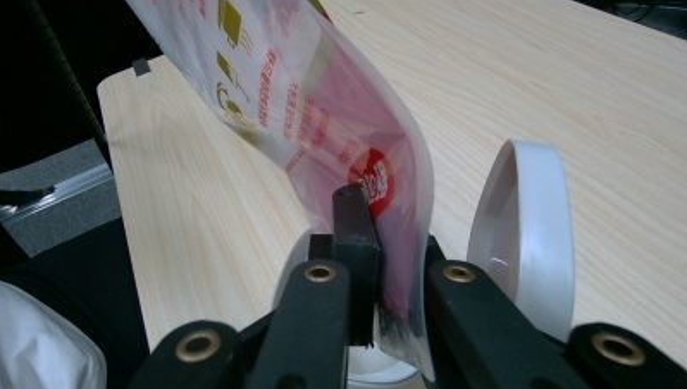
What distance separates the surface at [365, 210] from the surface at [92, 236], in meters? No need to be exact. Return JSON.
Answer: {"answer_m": 0.48}
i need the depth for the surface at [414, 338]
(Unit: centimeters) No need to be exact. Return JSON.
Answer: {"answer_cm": 8}
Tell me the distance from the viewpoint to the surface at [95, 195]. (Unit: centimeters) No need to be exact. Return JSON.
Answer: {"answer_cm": 124}
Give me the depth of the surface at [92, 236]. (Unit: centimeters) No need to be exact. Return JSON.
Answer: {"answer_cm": 45}
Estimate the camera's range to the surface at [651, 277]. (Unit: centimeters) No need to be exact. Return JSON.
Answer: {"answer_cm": 26}
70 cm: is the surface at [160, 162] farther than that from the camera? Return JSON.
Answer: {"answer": false}
